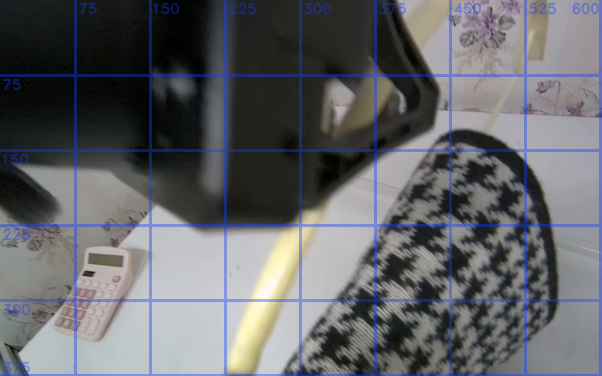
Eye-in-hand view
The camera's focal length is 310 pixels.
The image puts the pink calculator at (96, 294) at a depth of 49cm.
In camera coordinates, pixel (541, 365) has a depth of 29cm.
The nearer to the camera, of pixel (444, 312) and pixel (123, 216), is pixel (444, 312).
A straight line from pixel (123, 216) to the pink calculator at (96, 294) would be 21cm long.
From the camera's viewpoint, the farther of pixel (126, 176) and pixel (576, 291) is pixel (576, 291).
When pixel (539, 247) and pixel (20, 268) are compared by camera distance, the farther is pixel (20, 268).
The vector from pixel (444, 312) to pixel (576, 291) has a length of 25cm.
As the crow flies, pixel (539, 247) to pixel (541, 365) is 16cm.
